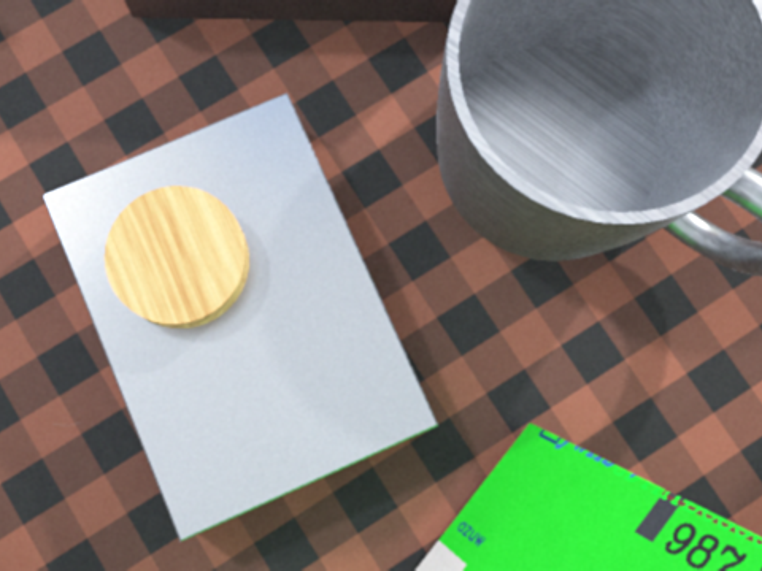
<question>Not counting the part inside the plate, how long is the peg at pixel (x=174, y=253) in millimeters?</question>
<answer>11</answer>
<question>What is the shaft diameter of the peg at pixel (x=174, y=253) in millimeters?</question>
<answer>40</answer>
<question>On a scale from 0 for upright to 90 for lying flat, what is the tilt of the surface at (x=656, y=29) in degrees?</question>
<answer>5</answer>
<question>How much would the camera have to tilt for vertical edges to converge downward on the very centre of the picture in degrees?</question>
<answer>10</answer>
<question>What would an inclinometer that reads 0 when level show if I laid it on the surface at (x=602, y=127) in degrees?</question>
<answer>0</answer>
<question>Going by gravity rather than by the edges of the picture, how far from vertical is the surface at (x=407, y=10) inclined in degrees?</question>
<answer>0</answer>
